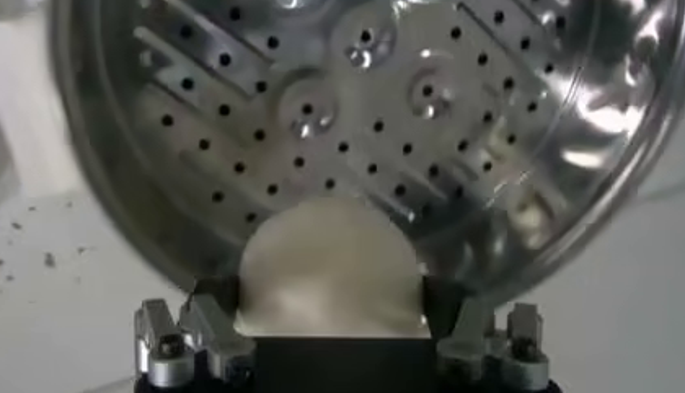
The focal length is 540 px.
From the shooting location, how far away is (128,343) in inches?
20.22

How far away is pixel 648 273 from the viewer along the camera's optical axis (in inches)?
19.90

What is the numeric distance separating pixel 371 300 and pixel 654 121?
179 mm

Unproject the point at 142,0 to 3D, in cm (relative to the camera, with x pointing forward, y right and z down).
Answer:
(25.9, -10.0, -9.8)

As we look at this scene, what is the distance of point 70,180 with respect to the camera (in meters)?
0.24

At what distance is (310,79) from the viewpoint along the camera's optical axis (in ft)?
0.99

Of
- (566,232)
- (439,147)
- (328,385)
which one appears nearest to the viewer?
(328,385)

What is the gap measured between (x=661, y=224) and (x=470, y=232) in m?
0.32

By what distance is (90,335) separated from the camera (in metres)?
0.50

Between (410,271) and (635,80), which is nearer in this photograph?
(410,271)

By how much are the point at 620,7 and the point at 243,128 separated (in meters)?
0.22

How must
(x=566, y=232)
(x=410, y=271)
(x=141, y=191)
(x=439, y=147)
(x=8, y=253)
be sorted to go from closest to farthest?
(x=410, y=271)
(x=141, y=191)
(x=566, y=232)
(x=439, y=147)
(x=8, y=253)

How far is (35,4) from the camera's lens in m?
0.37

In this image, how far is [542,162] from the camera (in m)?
0.34

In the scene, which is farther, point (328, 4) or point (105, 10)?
point (328, 4)

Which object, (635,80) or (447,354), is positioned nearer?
(447,354)

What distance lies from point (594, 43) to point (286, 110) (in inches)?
7.26

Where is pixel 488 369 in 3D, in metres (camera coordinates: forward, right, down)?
(0.163, 0.042, 0.050)

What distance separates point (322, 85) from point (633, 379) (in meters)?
0.35

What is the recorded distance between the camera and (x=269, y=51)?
28.8cm

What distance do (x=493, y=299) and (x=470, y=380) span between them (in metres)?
0.15

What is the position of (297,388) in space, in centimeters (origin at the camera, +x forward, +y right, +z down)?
(14.8, -1.2, 5.2)

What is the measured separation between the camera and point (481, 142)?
1.126ft
